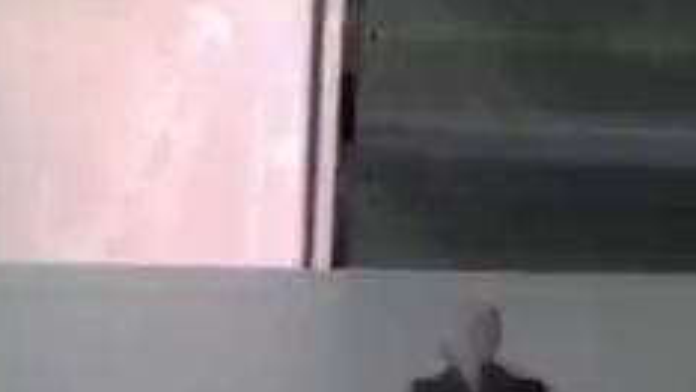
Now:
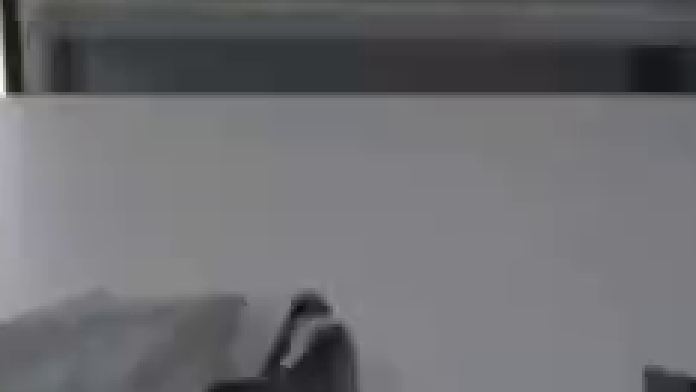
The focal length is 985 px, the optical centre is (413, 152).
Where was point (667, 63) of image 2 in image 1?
out of view
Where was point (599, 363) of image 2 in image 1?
out of view
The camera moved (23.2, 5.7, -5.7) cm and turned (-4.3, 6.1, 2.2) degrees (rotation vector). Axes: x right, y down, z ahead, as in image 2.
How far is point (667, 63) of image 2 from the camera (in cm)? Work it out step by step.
Same point in image 1: out of view, so can't triangulate
Depth ≈ 157.8 cm
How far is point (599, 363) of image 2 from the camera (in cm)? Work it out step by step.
Same point in image 1: out of view, so can't triangulate
Depth ≈ 34.8 cm
